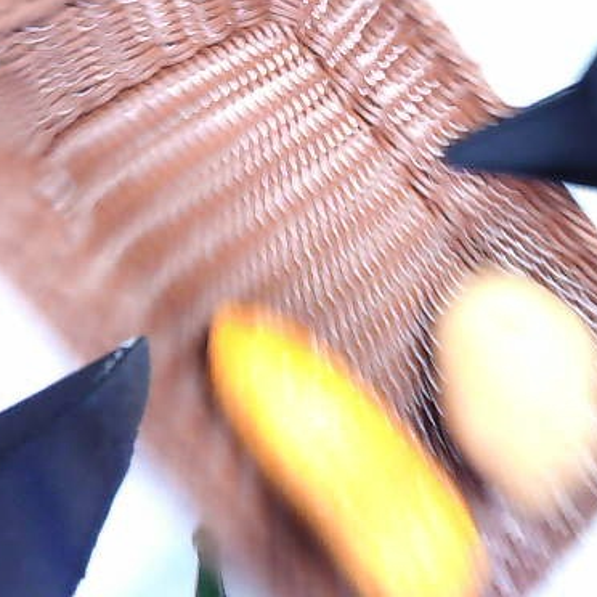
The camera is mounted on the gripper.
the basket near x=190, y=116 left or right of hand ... left
